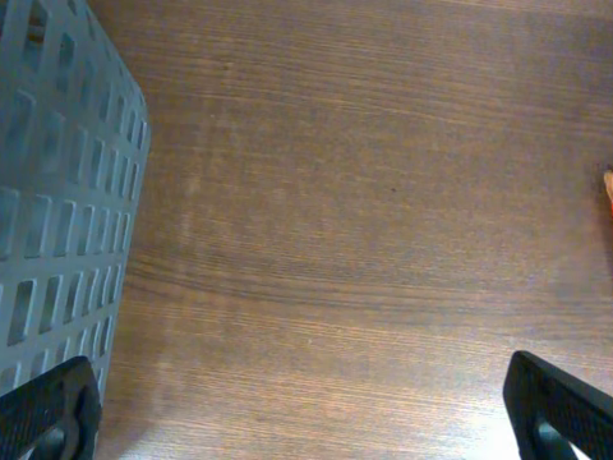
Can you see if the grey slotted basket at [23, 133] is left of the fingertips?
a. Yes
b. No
a
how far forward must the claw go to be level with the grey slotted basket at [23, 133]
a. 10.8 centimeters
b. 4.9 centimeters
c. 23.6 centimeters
a
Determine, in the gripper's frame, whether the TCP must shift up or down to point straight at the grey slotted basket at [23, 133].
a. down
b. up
b
